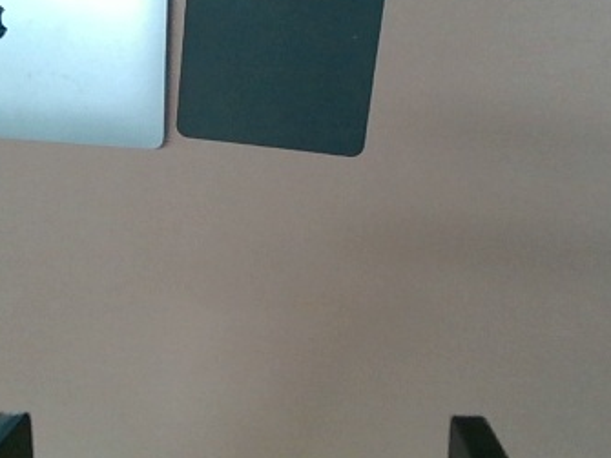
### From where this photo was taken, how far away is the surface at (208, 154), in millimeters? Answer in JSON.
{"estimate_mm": 615}

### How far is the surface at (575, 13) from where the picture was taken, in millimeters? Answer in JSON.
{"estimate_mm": 576}

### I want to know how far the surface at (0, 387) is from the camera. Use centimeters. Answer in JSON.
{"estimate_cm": 68.9}

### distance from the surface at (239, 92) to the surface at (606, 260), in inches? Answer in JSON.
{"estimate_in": 14.1}

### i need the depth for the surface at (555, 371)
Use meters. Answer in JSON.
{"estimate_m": 0.676}

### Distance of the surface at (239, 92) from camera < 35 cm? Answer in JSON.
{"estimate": false}

